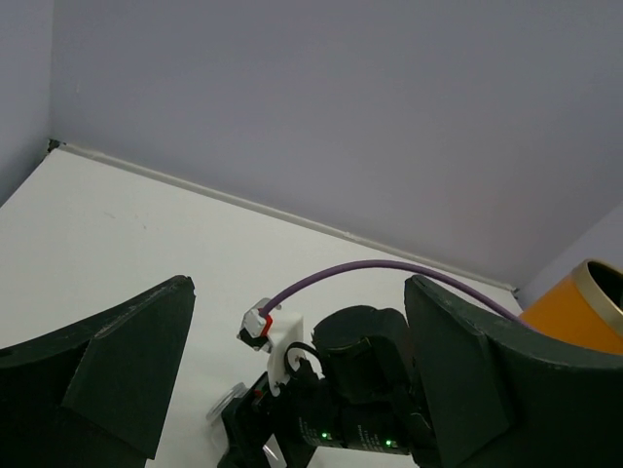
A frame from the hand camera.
What depth would a depth sensor at the camera report for point 7,360?
a) 7 centimetres b) 5 centimetres
=> a
Q: distance between point 95,24 and point 7,360?
a) 68 centimetres b) 134 centimetres
=> a
Compute the depth of point 576,82 in camera coordinates.
a) 28 centimetres b) 18 centimetres c) 44 centimetres d) 69 centimetres
=> d
Tell me the distance from the viewpoint to point 306,79.
a) 66 centimetres b) 129 centimetres
=> a
What's the depth to point 91,157?
a) 35 centimetres b) 69 centimetres
=> b
How far does the camera sit from point 95,24?
a) 30 centimetres b) 58 centimetres
=> b
